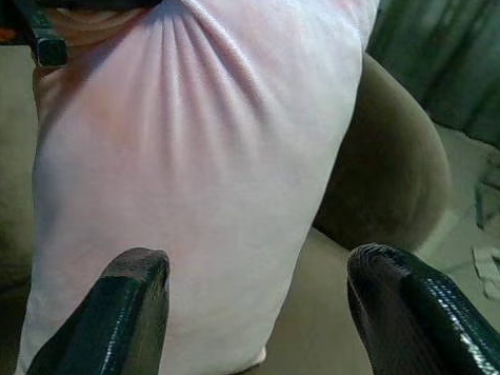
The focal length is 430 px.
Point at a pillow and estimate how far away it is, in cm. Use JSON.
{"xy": [195, 173], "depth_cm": 29.0}
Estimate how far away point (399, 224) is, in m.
0.77
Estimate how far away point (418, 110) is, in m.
0.78
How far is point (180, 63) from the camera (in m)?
0.26
